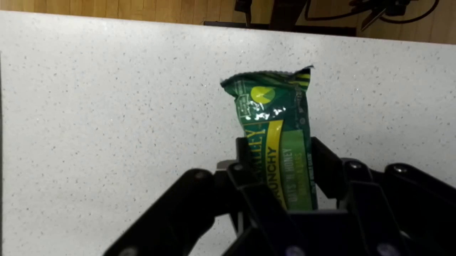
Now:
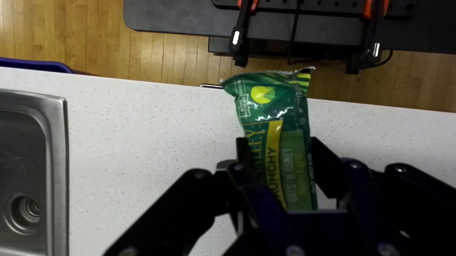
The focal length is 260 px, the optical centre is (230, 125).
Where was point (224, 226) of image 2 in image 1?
[220, 226]
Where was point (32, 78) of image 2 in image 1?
out of view
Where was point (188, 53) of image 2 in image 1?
hidden
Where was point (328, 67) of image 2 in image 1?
hidden
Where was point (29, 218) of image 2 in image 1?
out of view
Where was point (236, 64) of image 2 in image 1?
[237, 6]
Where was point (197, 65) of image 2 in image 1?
hidden
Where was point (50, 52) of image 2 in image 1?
hidden
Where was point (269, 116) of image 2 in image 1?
moved
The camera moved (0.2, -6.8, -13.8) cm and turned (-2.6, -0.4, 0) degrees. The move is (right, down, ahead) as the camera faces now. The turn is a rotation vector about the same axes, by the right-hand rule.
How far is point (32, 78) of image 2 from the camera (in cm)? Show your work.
In image 1: out of view, so can't triangulate
Estimated depth ≈ 46.9 cm
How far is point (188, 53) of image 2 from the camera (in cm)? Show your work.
In image 1: hidden, so can't triangulate
Estimated depth ≈ 128.9 cm
